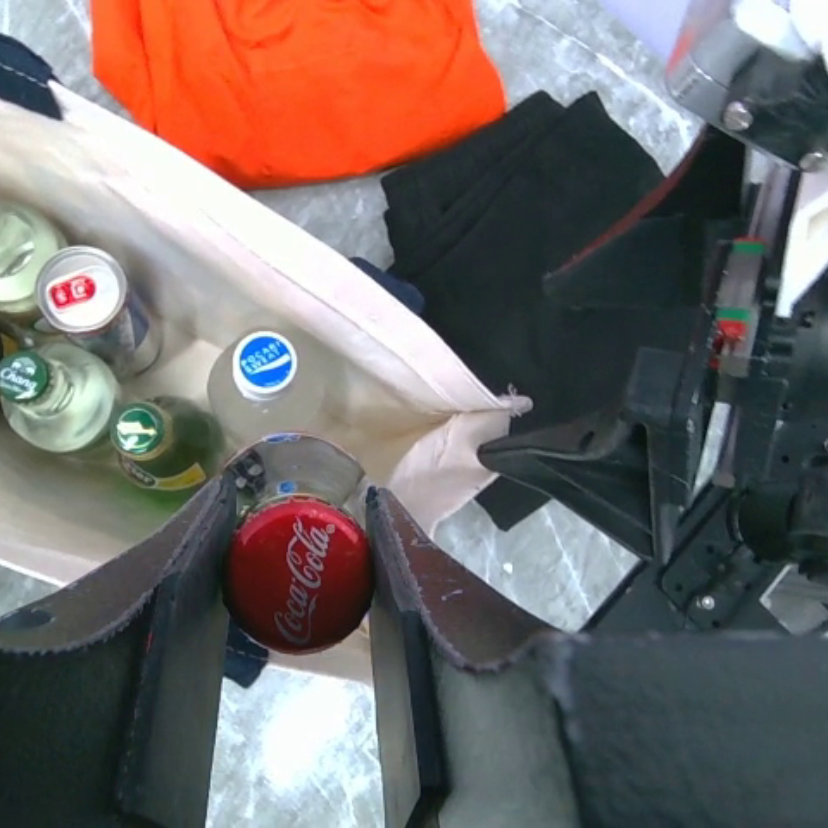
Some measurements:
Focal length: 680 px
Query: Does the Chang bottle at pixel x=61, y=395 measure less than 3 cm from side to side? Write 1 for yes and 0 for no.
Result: 0
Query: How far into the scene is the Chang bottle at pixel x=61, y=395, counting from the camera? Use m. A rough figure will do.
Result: 0.36
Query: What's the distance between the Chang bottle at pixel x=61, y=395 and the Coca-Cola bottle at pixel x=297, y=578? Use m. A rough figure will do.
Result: 0.31
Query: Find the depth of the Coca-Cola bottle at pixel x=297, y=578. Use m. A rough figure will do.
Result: 0.09
